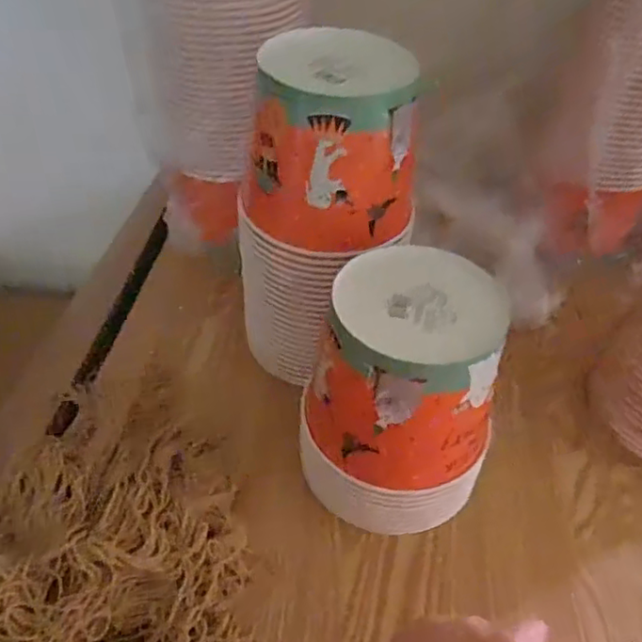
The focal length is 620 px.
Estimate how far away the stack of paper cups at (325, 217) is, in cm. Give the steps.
Edge pixels: (316, 27), (304, 385)
True size ≈ 32.5 cm
Size in the image = √((316 − 304)² + (385 − 27)²) = 358 px
Depth = focal length × true size / size in the image = 620 × 32.5 / 358 = 56.3 cm
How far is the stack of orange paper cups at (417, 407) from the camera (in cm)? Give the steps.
Edge pixels: (423, 246), (376, 533)
True size ≈ 23.9 cm
Size in the image = √((423 − 376)² + (533 − 246)²) = 291 px
Depth = focal length × true size / size in the image = 620 × 23.9 / 291 = 50.9 cm
